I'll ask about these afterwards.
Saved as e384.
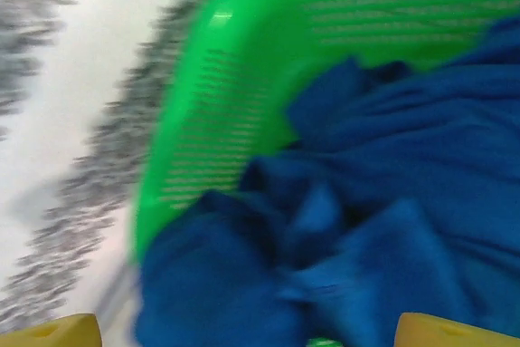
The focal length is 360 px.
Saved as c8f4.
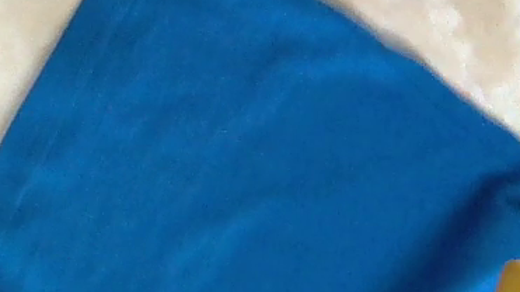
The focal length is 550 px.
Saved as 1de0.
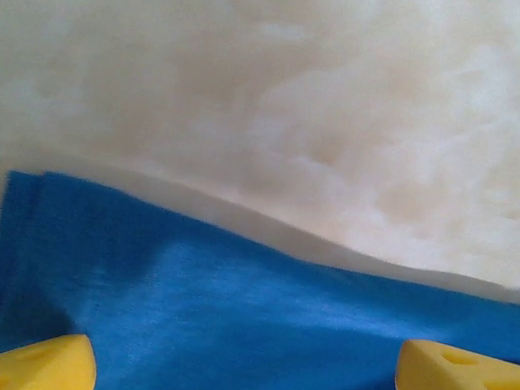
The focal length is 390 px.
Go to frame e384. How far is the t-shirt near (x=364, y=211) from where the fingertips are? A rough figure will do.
Around 11 cm

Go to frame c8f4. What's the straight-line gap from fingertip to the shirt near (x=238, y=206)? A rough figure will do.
Around 15 cm

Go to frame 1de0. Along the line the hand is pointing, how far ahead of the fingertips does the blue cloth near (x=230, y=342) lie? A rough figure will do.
Around 2 cm

